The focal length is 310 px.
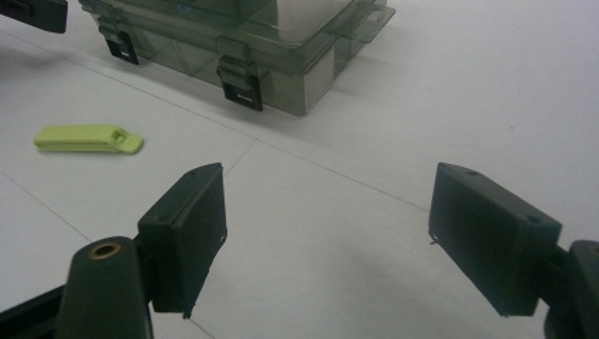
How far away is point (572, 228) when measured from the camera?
13.6cm

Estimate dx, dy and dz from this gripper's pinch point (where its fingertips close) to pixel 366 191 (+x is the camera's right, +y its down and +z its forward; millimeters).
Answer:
(25, 5, 43)

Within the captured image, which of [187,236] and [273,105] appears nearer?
[187,236]

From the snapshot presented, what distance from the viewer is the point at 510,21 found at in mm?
237

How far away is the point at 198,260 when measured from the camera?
0.245ft

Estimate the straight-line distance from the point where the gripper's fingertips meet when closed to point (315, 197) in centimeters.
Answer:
4.3

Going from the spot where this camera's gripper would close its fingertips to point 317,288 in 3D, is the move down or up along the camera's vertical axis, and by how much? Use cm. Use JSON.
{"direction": "down", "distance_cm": 4.4}

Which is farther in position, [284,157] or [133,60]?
[133,60]

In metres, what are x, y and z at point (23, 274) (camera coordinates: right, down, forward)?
(-0.128, 0.049, 0.142)

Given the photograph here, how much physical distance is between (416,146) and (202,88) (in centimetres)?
14.7

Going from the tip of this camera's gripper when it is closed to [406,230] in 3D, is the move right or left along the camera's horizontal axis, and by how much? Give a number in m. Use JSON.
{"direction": "right", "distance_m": 0.040}

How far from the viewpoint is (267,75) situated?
6.82 inches

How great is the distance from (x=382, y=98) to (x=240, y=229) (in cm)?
12.0

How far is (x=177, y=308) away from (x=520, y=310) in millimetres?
76

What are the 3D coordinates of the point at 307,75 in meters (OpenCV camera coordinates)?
(0.004, -0.050, 0.164)

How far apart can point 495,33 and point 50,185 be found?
315 millimetres

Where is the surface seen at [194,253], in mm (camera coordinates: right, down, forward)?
(-25, 20, 72)

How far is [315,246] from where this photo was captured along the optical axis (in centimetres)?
13.9

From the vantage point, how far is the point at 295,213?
0.493ft

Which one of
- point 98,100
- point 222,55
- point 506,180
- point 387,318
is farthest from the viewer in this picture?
point 98,100

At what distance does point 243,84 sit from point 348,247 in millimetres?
107

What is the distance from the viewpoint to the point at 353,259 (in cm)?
13.5

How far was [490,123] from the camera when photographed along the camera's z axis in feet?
0.58

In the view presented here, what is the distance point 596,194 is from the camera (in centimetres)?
14.5

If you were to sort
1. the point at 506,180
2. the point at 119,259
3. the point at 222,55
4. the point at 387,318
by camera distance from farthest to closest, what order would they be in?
the point at 222,55, the point at 506,180, the point at 387,318, the point at 119,259

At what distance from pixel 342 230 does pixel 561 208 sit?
0.10 meters

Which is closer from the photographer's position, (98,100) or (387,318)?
(387,318)
